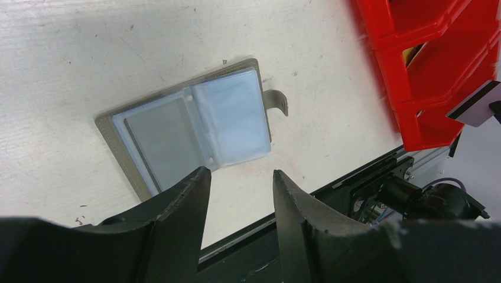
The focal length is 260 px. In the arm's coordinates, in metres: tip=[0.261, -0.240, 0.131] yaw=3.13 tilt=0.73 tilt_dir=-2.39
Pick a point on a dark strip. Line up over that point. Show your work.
Dark strip: pixel (459, 112)
Where the gripper would land: (178, 122)
Error right in the picture ~ 0.403 m
Error up in the picture ~ -0.031 m, ignoring height (the point only appears above the landing spot because of the viewpoint)
Picture right, in the arm's axes = (cos(yaw), sin(yaw)) = (cos(3.13), sin(3.13)) = (-1.000, 0.012)
Picture up, in the arm's axes = (-sin(yaw), cos(yaw)) = (-0.012, -1.000)
Move = error right * picture right + error up * picture up = 0.403 * (-1.000, 0.012) + (-0.031) * (-0.012, -1.000) = (-0.403, 0.036) m
Goal = tip + move = (0.261, -0.240) + (-0.403, 0.036) = (-0.142, -0.204) m
Length of the move = sqrt((-0.403)**2 + 0.036**2) = 0.405 m
Already lined up (within 0.02 m)? 0.405 >= 0.02, so no
